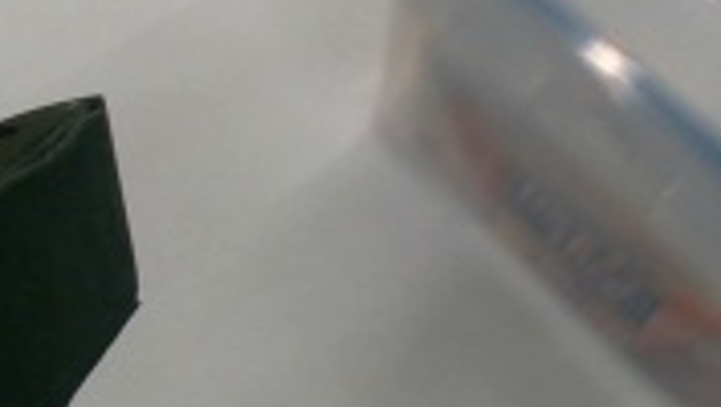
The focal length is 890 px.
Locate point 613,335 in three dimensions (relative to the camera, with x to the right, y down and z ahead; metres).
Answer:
(0.051, 0.027, 0.174)

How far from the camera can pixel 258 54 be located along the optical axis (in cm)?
20.5

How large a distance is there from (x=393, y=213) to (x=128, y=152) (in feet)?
0.181

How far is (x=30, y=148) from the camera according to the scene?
0.276 ft

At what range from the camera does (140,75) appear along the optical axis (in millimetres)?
199

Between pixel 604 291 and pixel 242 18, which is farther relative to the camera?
pixel 242 18

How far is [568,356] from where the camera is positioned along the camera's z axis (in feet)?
0.559

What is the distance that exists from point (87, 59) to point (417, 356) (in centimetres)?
9.7

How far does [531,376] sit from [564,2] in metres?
0.074

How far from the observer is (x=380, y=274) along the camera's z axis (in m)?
0.177

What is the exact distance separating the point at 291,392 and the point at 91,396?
3.4cm

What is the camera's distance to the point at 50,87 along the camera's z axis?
19.5 centimetres

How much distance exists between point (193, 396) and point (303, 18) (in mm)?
94

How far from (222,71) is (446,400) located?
8.9cm

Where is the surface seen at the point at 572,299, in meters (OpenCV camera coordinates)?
(0.044, 0.020, 0.178)

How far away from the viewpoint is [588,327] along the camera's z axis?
174mm

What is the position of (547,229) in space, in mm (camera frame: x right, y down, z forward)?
(41, 6, 187)

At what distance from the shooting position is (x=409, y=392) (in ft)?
0.538

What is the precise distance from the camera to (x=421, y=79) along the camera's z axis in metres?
0.203
